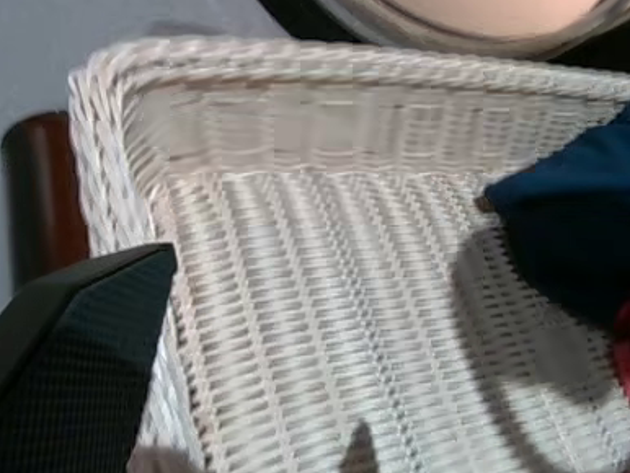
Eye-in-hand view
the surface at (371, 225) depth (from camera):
31.3 cm
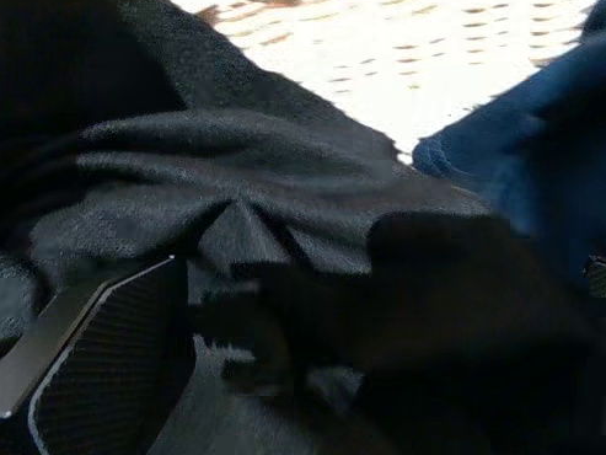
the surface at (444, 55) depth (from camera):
15.3 cm
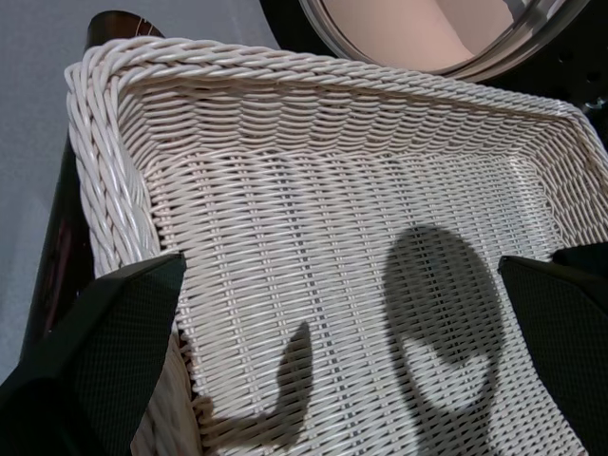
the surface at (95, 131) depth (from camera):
14.6 cm
